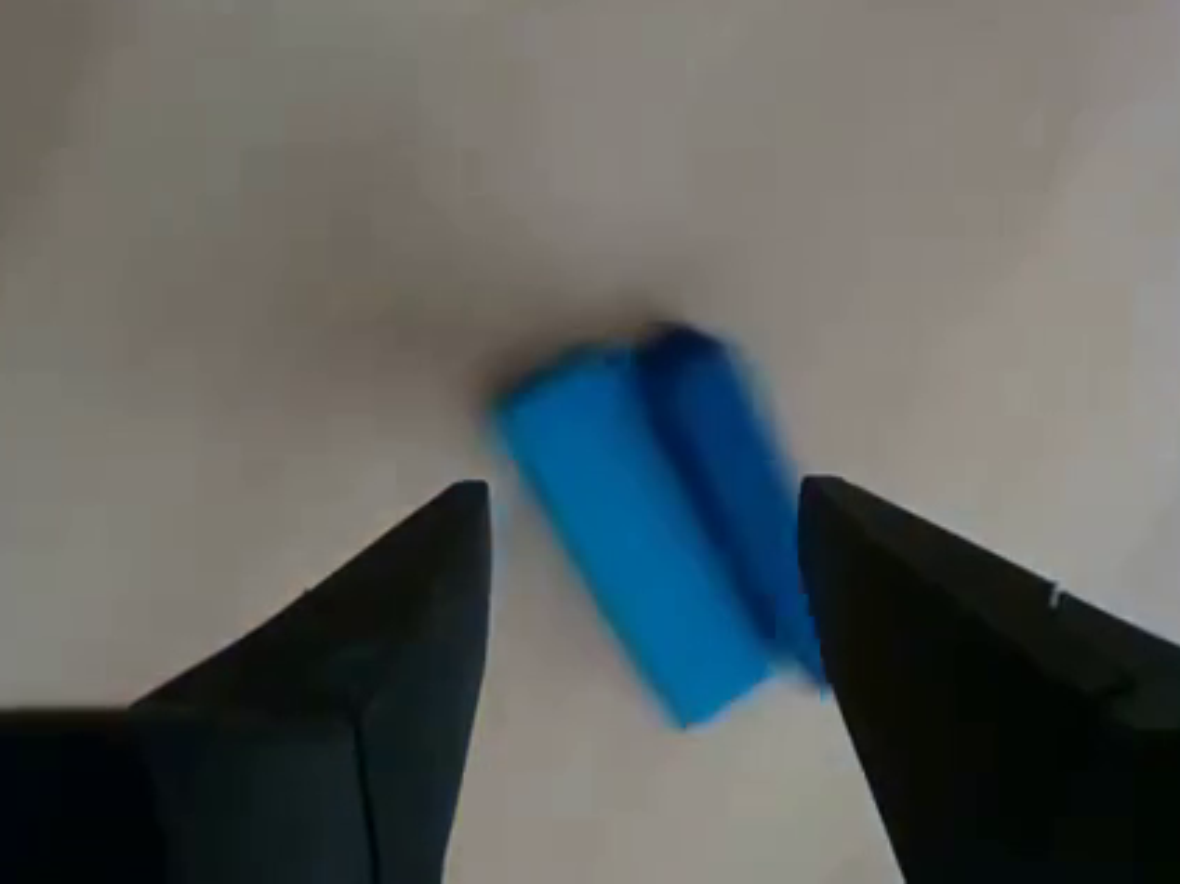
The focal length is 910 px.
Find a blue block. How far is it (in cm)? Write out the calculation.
Location: (654, 522)
Edges: (577, 573), (787, 475)
Size in pixels = √((787 - 577)² + (573 - 475)²) = 232 px
Physical size ≈ 4.2 cm
Distance from the camera = focal length × physical size / size in pixels = 910 × 4.2 / 232 = 16.5 cm
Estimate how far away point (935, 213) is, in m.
0.180
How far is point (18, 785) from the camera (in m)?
0.035
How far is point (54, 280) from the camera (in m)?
0.147
